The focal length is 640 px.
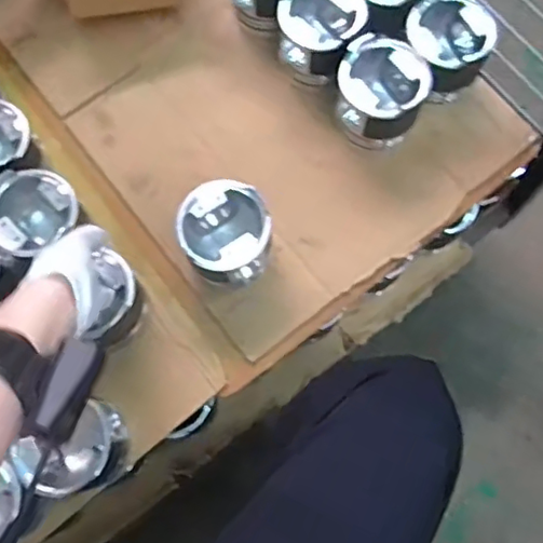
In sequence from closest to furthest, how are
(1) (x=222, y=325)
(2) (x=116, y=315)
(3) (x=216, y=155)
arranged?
(2) (x=116, y=315) < (1) (x=222, y=325) < (3) (x=216, y=155)

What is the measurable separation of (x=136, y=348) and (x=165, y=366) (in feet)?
0.14

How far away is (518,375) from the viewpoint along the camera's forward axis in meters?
1.04

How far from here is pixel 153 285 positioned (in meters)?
0.78

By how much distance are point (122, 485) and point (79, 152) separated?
42.4 centimetres

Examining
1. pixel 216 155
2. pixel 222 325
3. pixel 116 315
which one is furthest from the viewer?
pixel 216 155

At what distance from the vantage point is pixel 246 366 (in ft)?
2.40

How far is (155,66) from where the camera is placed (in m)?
0.83

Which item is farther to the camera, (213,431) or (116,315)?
(213,431)

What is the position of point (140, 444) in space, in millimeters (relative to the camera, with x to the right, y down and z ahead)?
(-145, 191, 705)

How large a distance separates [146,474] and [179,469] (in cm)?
4.3

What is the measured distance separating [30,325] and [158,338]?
299 mm

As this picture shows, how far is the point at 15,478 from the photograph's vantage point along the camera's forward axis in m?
0.62

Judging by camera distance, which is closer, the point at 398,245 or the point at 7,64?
the point at 398,245

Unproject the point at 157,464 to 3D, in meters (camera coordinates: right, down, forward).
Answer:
(-0.147, 0.247, 0.817)

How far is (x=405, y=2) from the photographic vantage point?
0.74 m

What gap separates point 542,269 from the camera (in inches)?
42.23

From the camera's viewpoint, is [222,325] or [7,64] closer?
[222,325]

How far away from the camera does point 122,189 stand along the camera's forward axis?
0.79 metres

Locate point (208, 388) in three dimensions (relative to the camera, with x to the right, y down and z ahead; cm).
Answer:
(-7.1, 13.2, 72.3)

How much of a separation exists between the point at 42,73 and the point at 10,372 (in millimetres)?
531

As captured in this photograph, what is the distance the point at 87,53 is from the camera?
2.694 ft

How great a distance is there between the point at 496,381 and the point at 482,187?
15.23 inches
